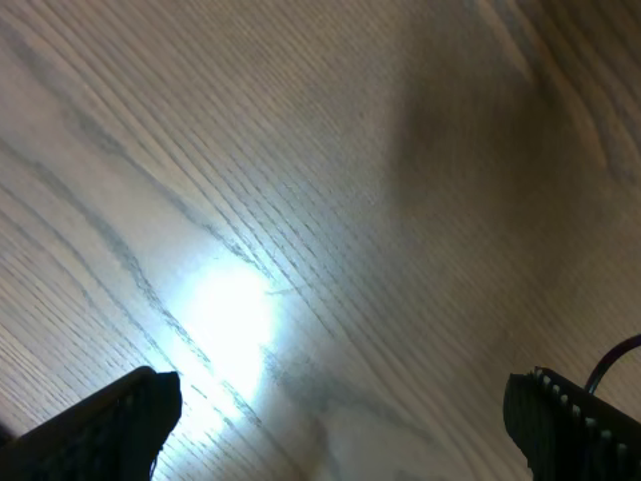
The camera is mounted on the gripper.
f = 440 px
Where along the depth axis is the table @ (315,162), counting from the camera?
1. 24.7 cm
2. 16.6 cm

1

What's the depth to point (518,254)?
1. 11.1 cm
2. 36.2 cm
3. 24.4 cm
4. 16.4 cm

3

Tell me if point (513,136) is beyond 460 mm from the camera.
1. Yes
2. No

2

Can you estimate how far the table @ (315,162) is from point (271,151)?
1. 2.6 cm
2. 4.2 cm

1

